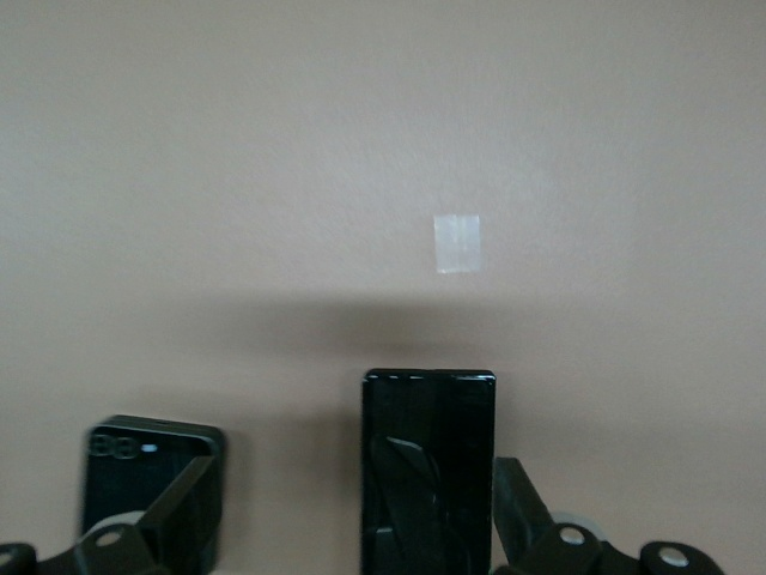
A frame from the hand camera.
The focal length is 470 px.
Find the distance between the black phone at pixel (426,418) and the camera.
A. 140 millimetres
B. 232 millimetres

B

